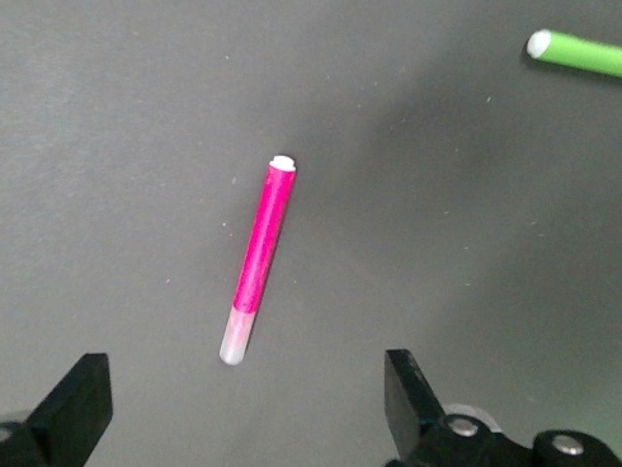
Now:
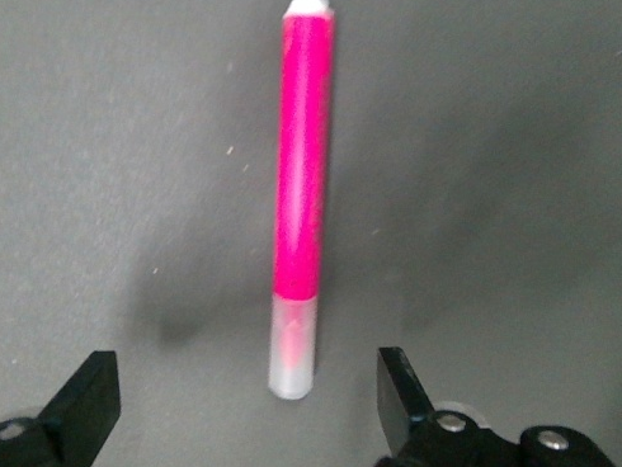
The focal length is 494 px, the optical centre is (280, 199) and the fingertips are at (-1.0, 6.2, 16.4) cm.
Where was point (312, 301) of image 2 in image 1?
[253, 314]
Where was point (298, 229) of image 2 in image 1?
[253, 278]
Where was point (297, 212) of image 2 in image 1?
[254, 269]
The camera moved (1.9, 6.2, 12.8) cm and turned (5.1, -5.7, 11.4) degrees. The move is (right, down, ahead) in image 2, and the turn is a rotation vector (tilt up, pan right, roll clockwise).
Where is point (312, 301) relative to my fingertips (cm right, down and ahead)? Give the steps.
Same point in image 1: (253, 314)
Lens distortion: small
Corrected for the turn = (253, 314) rotated by (-5.1, 5.7, -11.4) degrees = (330, 360)
Shift in y = 360 - 301 = 59 px
Pixels from centre = 360 - 199 = 161 px
Depth = (focal length × move down - pixels from centre × move ahead) / shift = (494 × 6.2 - 161 × 12.8) / 59 = (3062.8 - 2060.8) / 59 = 1002 / 59 = 17.0 cm
Right of the camera = (x - centre x) × depth / focal length = (312 - 280) × 17.0 / 494 = 1.1 cm
Down from the camera = (y - centre y) × depth / focal length = (301 - 199) × 17.0 / 494 = 3.5 cm
From the fingertips = (right, down, depth) - fingertips = (1.1, 3.5, 17.0) - (-1.0, 6.2, 16.4) = (2.1, -2.7, 0.6) cm
Between the fingers? no
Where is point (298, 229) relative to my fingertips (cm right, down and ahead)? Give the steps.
Same point in image 1: (253, 278)
Lens distortion: small
Corrected for the turn = (253, 278) rotated by (-5.1, 5.7, -11.4) degrees = (323, 323)
Shift in y = 323 - 229 = 94 px
Pixels from centre = 323 - 199 = 124 px
Depth = (focal length × move down - pixels from centre × move ahead) / shift = (494 × 6.2 - 124 × 12.8) / 94 = (3062.8 - 1587.2) / 94 = 1475.6 / 94 = 15.7 cm
Right of the camera = (x - centre x) × depth / focal length = (298 - 280) × 15.7 / 494 = 0.6 cm
Down from the camera = (y - centre y) × depth / focal length = (229 - 199) × 15.7 / 494 = 1.0 cm
From the fingertips = (right, down, depth) - fingertips = (0.6, 1.0, 15.7) - (-1.0, 6.2, 16.4) = (1.6, -5.2, -0.7) cm
Between the fingers? no
